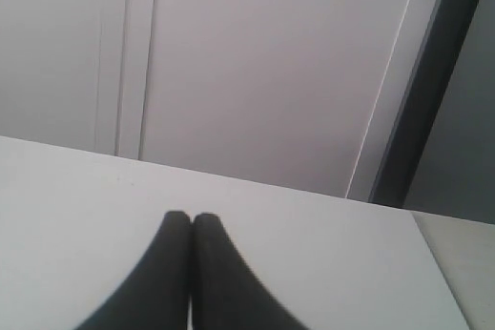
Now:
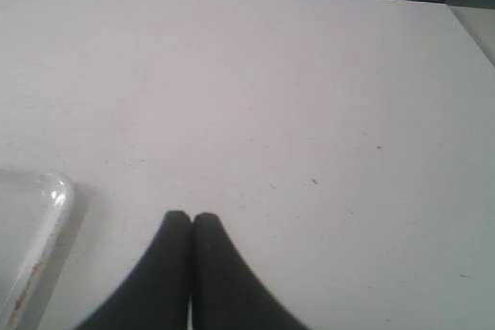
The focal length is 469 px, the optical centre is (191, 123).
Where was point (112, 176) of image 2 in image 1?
out of view
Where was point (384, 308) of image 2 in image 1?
out of view
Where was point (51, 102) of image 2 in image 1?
[21, 325]
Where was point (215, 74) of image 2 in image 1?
hidden
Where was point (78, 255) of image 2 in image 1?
out of view
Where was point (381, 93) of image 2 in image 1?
[344, 326]
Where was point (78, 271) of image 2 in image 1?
out of view
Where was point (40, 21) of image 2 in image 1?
[24, 212]
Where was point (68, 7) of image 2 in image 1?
[53, 194]
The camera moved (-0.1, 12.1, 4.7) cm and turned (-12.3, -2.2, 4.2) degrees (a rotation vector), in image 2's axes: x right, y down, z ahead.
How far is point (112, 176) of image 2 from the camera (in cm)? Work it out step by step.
In image 1: out of view, so can't triangulate
Estimated depth ≈ 36.3 cm
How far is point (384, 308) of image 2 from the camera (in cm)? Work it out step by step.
In image 1: out of view, so can't triangulate
Estimated depth ≈ 28.3 cm
